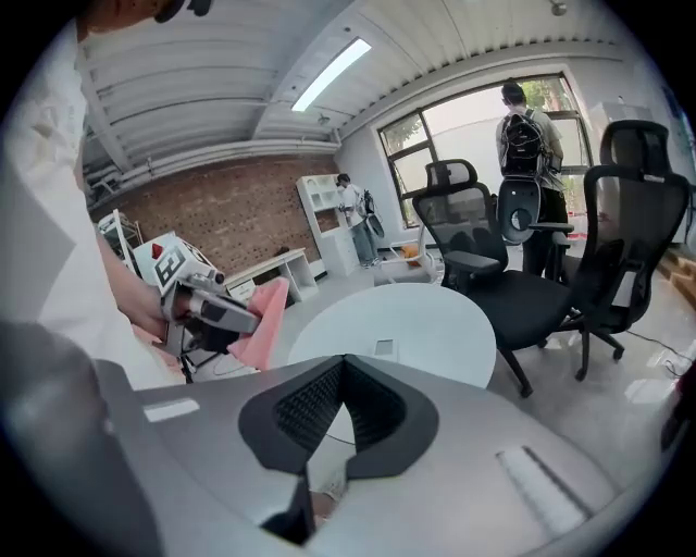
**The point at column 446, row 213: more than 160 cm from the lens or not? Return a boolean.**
false

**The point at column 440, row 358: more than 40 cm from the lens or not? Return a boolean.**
false

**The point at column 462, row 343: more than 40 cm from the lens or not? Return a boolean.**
false

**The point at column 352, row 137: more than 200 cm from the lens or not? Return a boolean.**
true

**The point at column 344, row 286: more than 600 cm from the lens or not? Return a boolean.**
false

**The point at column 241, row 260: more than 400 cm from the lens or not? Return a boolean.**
false

